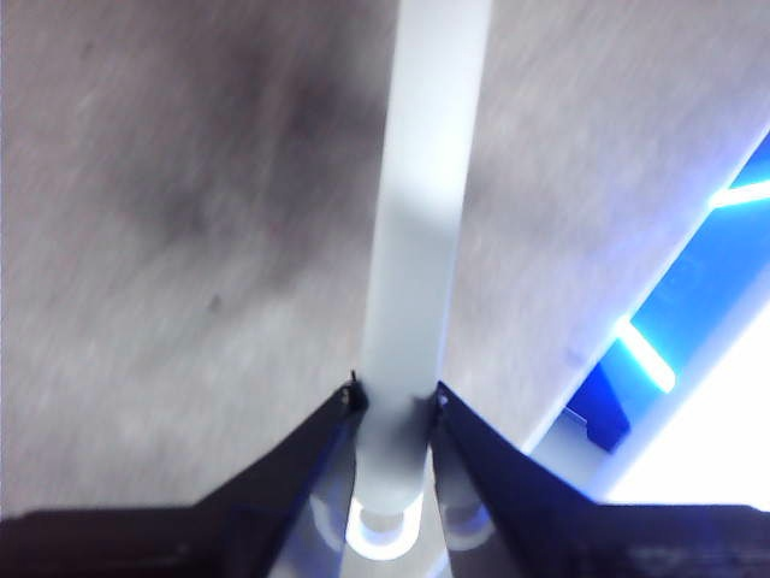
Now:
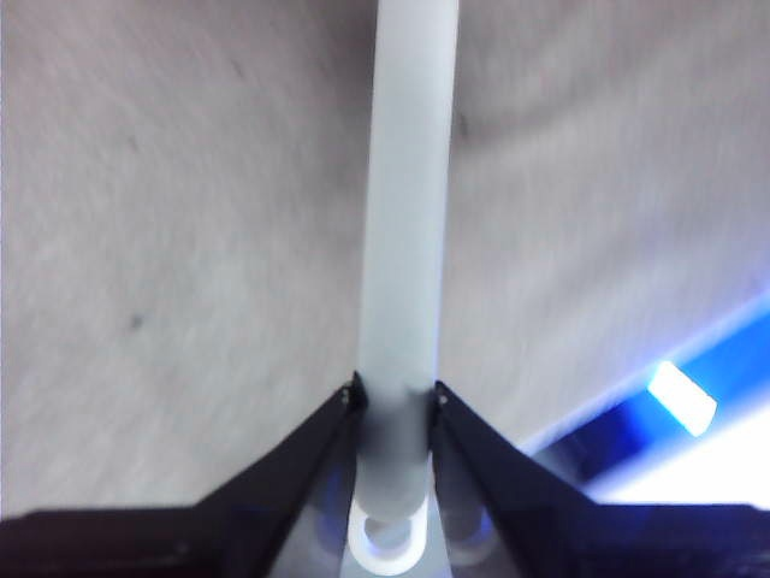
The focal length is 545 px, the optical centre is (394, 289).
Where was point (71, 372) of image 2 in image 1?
out of view
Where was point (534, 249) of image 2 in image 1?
hidden
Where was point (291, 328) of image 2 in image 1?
hidden
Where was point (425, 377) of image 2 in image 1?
moved
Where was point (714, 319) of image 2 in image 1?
[543, 397]
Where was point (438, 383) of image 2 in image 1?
on the gripper
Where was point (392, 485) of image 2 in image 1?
moved
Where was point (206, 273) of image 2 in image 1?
hidden
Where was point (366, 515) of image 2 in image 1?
moved
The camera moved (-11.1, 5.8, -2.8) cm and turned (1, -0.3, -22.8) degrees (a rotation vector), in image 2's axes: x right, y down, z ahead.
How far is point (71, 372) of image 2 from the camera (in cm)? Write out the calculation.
Match in image 1: out of view, so can't triangulate
Depth by eye ≈ 32.6 cm
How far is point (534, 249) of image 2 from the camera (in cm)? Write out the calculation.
Match in image 1: hidden, so can't triangulate
Depth by eye ≈ 27.3 cm
